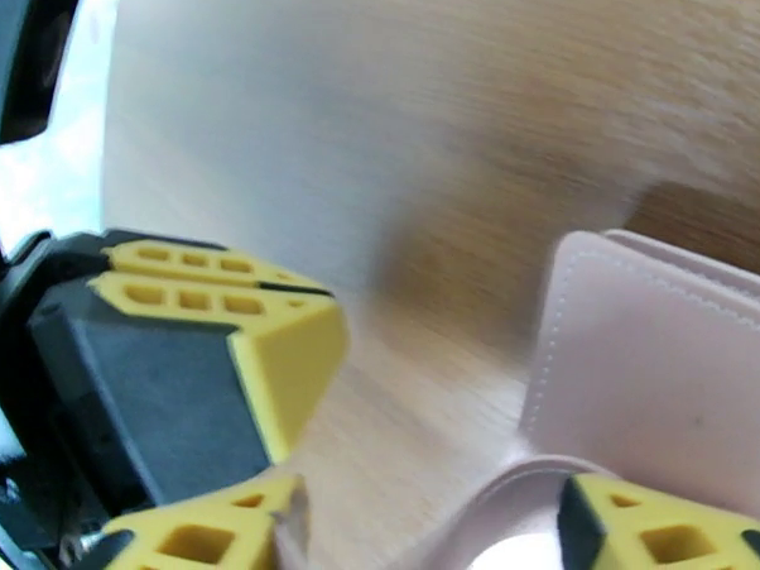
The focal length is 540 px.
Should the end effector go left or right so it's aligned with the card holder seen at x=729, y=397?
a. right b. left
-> a
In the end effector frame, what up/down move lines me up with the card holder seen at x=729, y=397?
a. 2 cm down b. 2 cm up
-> b
